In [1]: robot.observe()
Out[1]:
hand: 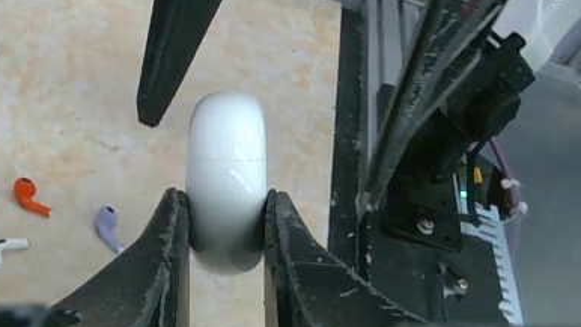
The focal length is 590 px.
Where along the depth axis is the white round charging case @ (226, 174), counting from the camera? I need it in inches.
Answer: 5.3 inches from the camera.
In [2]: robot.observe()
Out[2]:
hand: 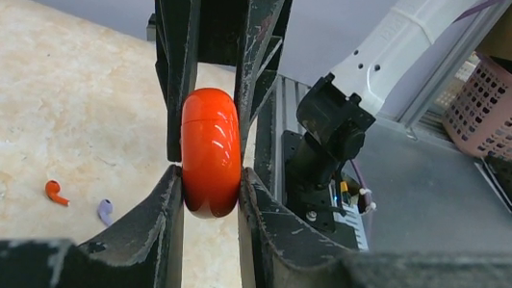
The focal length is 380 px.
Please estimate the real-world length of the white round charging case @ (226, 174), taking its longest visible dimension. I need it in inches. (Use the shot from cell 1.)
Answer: Somewhere around 1.7 inches.
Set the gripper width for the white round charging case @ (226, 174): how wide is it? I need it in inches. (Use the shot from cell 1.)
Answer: Looks like 0.7 inches.
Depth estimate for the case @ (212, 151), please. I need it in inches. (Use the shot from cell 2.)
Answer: The depth is 4.7 inches.
